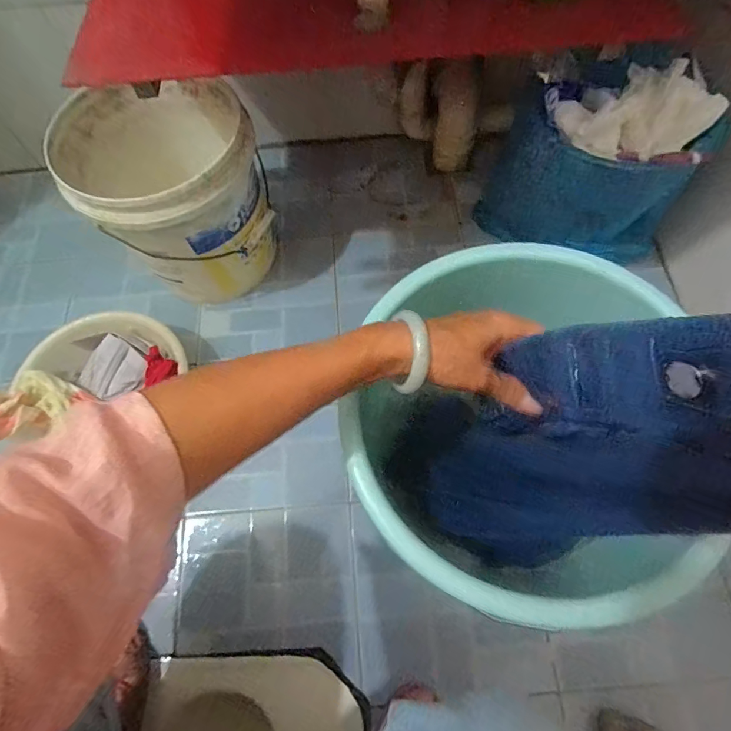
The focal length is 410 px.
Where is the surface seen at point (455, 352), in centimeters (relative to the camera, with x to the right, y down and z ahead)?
(6.3, -0.9, 28.9)

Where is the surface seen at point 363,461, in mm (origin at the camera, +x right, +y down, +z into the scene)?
(-2, 78, 340)

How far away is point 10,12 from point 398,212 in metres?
0.843

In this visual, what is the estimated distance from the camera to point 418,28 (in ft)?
1.734

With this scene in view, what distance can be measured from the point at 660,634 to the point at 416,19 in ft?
2.770

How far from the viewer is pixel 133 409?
215mm

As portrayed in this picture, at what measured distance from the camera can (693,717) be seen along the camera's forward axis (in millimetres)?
498

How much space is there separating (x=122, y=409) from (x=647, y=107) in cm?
68.8

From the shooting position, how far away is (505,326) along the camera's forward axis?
30.3 cm

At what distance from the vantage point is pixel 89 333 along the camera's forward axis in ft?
2.125

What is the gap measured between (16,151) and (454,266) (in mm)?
1200

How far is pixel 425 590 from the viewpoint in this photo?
0.575 m

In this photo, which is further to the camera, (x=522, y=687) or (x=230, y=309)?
(x=230, y=309)

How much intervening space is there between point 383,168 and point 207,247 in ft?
1.396

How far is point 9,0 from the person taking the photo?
794 millimetres

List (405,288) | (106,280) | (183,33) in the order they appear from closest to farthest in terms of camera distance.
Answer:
(405,288) < (183,33) < (106,280)

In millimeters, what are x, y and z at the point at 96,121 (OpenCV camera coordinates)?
(-399, -362, 614)

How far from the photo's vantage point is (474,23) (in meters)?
0.536

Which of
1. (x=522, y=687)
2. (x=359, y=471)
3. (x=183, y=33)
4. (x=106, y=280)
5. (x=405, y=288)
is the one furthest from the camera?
(x=106, y=280)

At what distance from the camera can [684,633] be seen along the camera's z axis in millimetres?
533

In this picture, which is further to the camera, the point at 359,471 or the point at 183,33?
the point at 183,33

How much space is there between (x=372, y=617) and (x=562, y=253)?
20.26 inches

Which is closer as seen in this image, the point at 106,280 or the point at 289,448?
the point at 289,448
